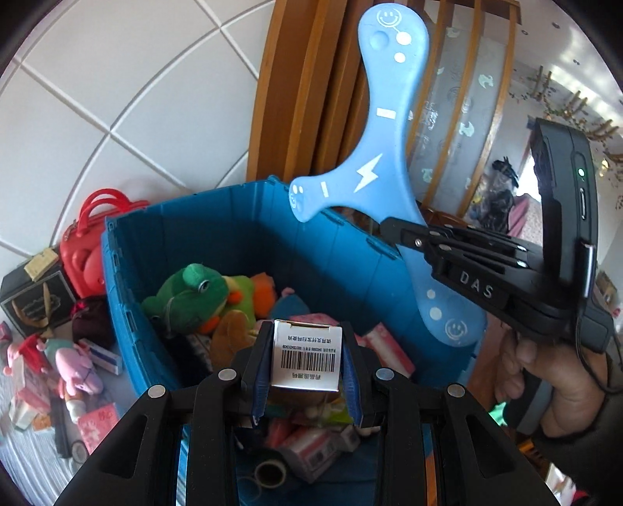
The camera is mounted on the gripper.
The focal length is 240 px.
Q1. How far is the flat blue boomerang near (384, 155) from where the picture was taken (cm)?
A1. 16.1 cm

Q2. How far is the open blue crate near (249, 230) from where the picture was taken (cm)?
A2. 61.0 cm

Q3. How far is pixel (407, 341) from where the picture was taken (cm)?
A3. 40.5 cm

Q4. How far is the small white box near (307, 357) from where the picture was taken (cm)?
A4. 9.9 cm

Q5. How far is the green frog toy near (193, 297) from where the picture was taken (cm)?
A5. 30.2 cm

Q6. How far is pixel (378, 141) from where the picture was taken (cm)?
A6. 15.9 cm

